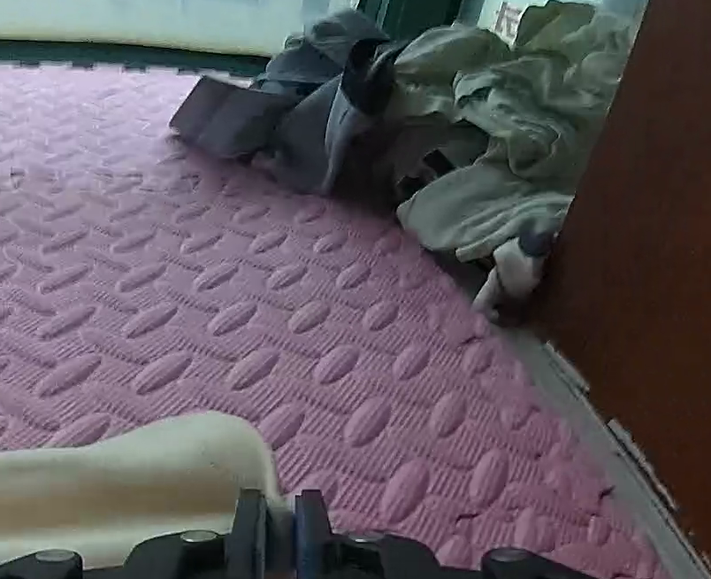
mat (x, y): (102,284)
